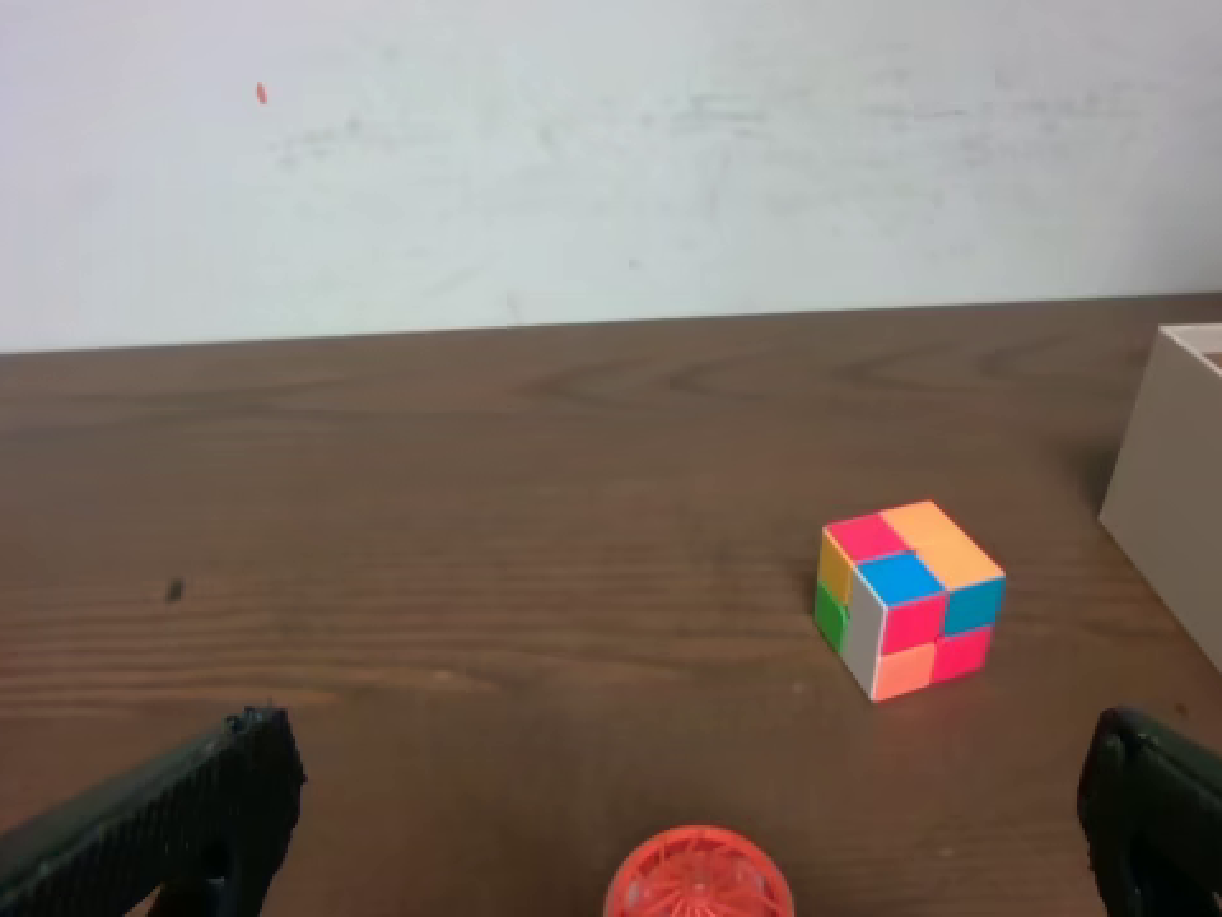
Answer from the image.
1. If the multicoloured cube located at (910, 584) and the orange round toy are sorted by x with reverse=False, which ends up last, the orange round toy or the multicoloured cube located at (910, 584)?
the multicoloured cube
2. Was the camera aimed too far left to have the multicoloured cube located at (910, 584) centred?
yes
